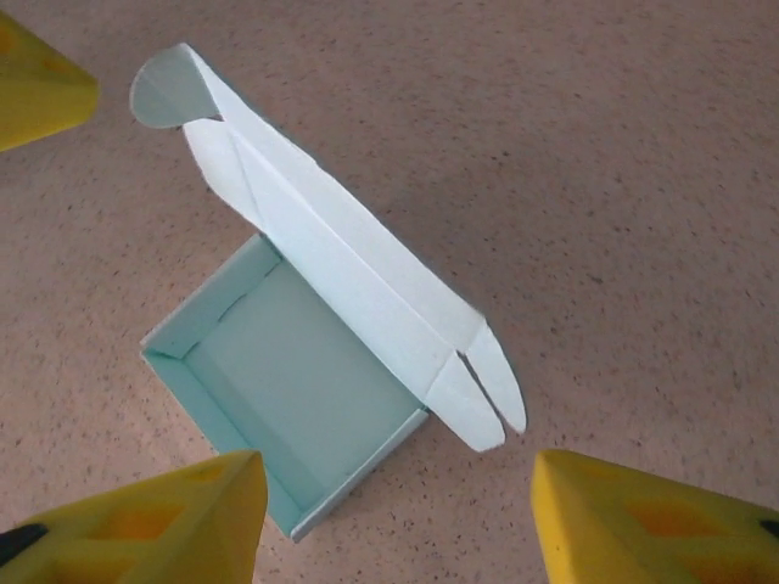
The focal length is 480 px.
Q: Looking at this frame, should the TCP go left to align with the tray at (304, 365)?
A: Yes.
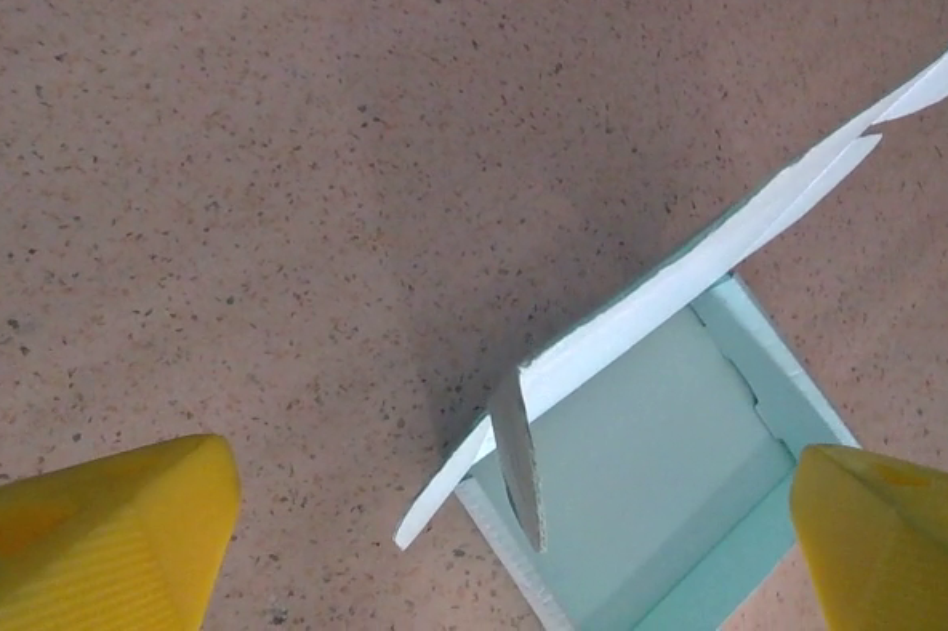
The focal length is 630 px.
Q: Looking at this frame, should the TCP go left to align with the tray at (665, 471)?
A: No.
